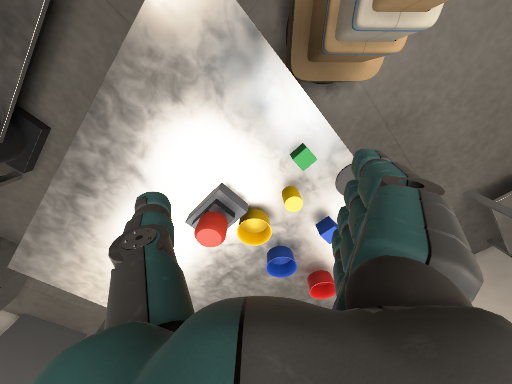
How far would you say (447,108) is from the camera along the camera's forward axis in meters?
1.272

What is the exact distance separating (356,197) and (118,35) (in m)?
1.593

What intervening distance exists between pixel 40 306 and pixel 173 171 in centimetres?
357.9

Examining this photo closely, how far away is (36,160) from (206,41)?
75.62 inches

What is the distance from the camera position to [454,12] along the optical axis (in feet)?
3.380

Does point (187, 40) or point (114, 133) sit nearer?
point (187, 40)

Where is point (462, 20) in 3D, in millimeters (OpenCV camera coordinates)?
(1198, -995, 1047)

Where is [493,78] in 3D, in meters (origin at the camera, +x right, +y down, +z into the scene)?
(1.561, -0.746, 1.186)

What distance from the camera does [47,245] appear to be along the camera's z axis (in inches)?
28.27

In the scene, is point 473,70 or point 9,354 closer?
point 473,70

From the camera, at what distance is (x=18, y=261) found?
761mm

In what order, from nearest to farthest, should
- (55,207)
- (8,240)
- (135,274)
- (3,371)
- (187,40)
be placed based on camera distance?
(135,274), (187,40), (55,207), (8,240), (3,371)

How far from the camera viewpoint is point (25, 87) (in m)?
1.197

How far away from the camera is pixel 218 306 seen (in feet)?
0.117

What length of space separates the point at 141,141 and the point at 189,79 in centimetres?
22.6

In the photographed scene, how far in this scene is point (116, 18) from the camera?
1.035 metres

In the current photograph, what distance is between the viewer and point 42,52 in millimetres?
1108

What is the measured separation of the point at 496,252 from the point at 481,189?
34.43 inches

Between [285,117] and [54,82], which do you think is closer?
[285,117]

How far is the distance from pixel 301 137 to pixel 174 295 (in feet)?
1.681

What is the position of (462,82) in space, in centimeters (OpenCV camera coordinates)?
(136.9, -72.6, 119.6)

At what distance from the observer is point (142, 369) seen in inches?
1.32

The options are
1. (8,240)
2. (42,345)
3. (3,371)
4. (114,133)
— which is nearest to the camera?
(114,133)
